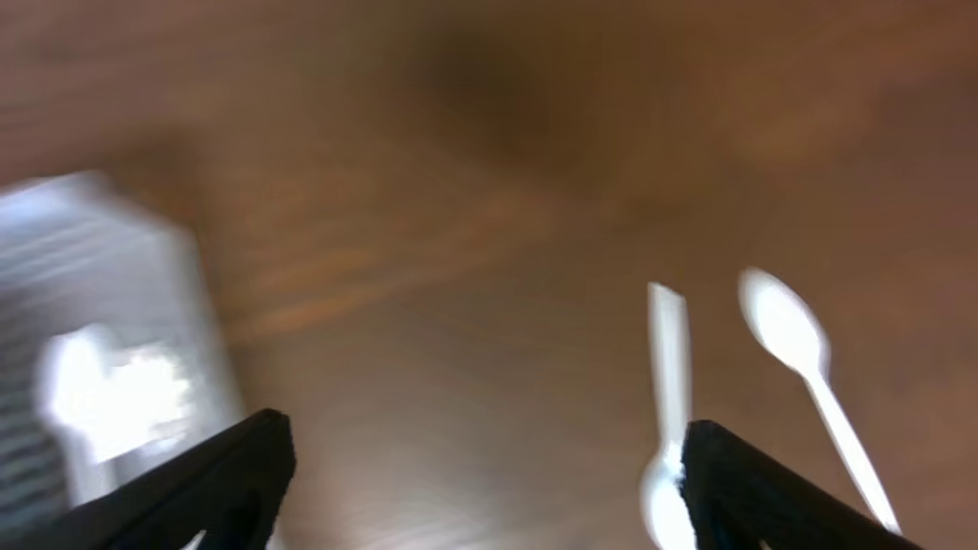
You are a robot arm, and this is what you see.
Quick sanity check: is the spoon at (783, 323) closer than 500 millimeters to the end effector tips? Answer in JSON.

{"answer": true}

